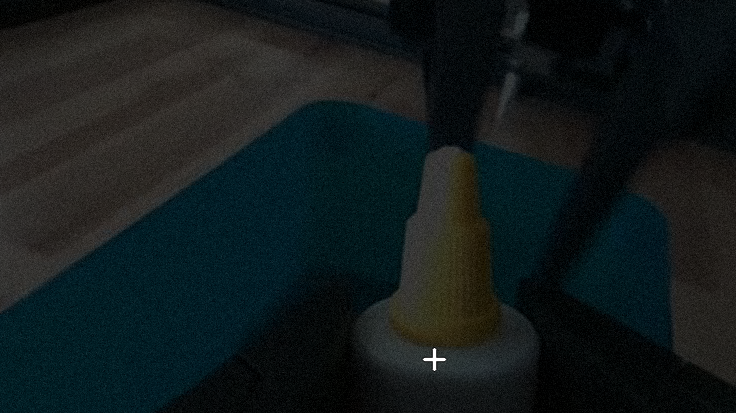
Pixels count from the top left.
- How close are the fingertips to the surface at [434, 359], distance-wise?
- About 0.023 meters.
